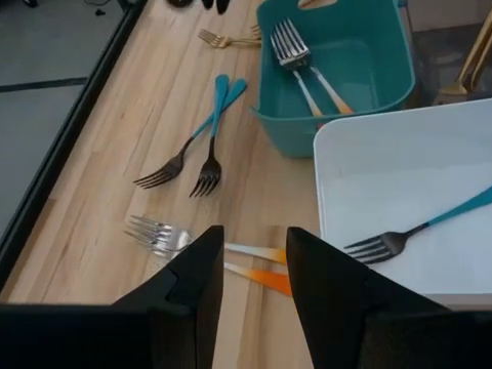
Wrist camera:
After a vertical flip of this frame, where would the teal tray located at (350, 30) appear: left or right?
right

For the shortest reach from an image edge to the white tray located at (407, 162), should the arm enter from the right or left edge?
right

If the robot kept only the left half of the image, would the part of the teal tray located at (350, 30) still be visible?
no

